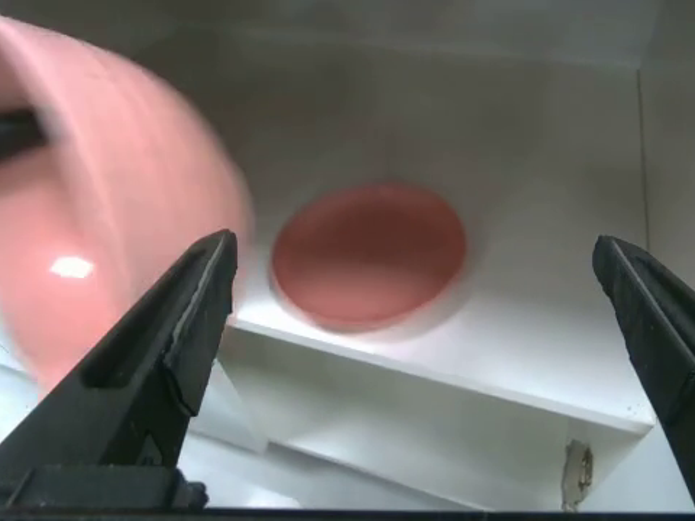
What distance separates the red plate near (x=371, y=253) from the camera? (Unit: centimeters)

43.3

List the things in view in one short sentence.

A white cabinet shelf, a red plate or shallow dish, a blurry pink bowl-like or cup-like object, a metal hinge piece and black gripper fingers are in view.

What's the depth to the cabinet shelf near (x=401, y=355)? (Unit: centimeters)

37.5

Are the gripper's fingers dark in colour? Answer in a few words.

Yes, they are.

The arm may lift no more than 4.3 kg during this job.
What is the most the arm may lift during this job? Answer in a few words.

4.3 kg

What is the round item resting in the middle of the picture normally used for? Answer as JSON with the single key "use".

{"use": "holding or serving food"}

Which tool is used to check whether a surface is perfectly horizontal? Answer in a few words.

A spirit level

